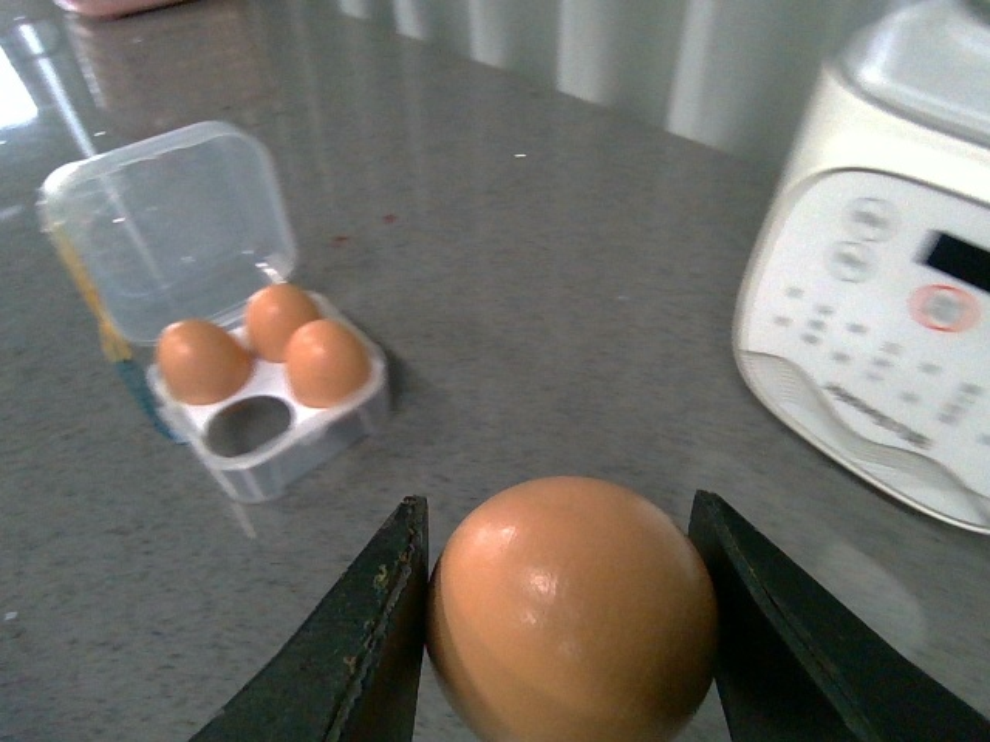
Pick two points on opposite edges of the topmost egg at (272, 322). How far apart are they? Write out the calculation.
True size ≈ 3.9 cm
Edges: (253, 347), (300, 289)
Apparent size = √((300 - 253)² + (347 - 289)²) = 75 px
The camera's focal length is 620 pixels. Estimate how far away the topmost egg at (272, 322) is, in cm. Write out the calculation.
Depth = focal length · true size / apparent size = 620 · 3.9 / 75 = 32.2 cm
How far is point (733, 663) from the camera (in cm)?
7.9
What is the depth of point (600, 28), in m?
0.615
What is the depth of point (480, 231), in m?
0.473
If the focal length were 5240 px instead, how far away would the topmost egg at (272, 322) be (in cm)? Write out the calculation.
Depth = focal length · true size / apparent size = 5240 · 3.9 / 75 = 272.5 cm
